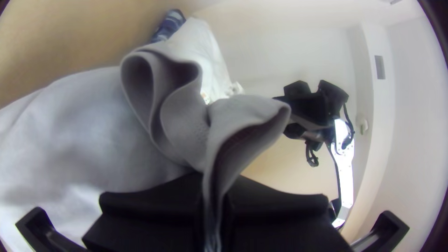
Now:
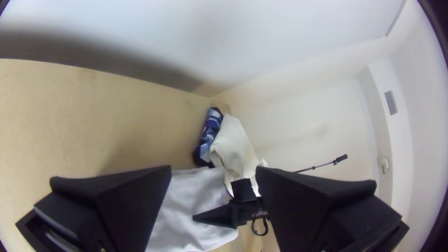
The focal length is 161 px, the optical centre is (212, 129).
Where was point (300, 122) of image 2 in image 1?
[278, 60]
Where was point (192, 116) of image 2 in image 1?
[141, 14]
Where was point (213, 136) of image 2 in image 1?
[168, 36]
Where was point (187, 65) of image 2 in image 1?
out of view
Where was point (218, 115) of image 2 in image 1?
[179, 18]
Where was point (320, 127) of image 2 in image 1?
[299, 69]
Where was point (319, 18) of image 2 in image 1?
out of view
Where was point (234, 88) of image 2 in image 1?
[206, 9]
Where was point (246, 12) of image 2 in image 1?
out of view
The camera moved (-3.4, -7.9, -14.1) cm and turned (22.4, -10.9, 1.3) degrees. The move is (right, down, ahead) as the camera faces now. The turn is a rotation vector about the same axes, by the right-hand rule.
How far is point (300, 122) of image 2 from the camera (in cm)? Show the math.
Match in image 1: (278, 60)
Lens distortion: too large to triangulate
Depth ≈ 164.5 cm
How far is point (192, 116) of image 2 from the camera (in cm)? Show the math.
Match in image 1: (141, 14)
Lens distortion: too large to triangulate
Depth ≈ 47.8 cm
